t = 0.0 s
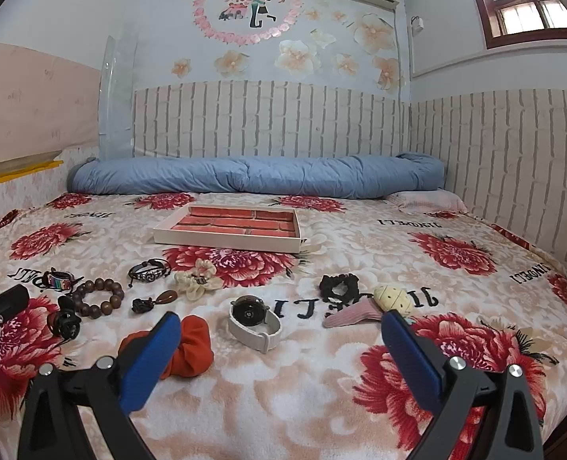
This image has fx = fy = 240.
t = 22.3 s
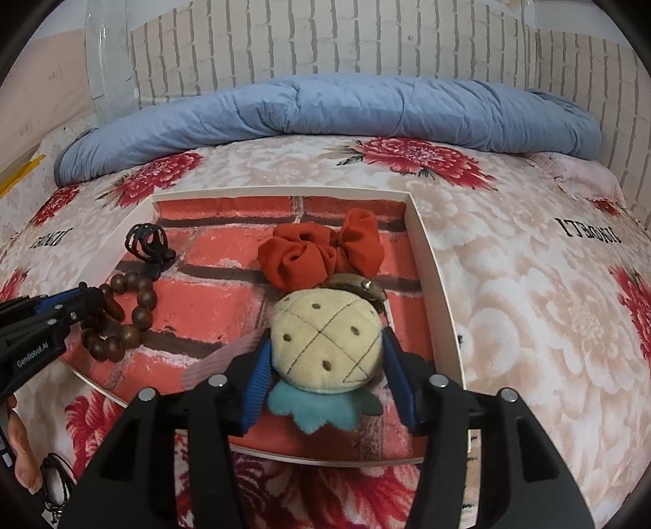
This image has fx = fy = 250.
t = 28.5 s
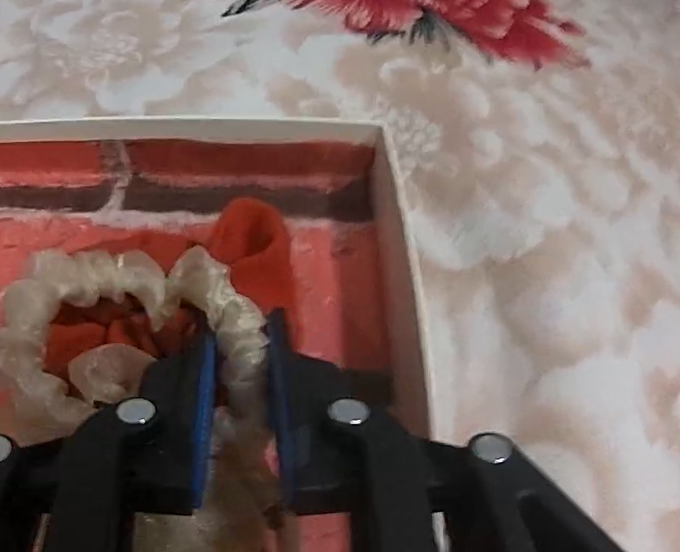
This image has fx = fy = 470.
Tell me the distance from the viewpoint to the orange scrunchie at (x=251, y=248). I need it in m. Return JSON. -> {"value_m": 0.15}
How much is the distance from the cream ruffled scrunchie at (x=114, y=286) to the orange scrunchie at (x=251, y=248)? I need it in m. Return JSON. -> {"value_m": 0.05}
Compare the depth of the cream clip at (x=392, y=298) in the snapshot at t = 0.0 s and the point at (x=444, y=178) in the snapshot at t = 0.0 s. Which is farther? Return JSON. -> {"value": "point at (x=444, y=178) in the snapshot at t = 0.0 s"}
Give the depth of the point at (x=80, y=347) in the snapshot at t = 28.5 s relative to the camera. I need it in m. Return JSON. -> {"value_m": 0.11}
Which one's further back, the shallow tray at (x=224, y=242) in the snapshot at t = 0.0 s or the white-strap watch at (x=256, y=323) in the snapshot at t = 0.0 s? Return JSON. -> {"value": "shallow tray"}
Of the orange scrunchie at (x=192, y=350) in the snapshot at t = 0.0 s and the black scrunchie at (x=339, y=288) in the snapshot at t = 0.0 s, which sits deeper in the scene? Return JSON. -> {"value": "black scrunchie"}
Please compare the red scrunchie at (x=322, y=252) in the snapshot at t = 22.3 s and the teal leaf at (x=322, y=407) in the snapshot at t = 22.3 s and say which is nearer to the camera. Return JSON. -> {"value": "teal leaf"}
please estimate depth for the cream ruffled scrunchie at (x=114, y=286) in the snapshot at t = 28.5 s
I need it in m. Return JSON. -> {"value_m": 0.11}
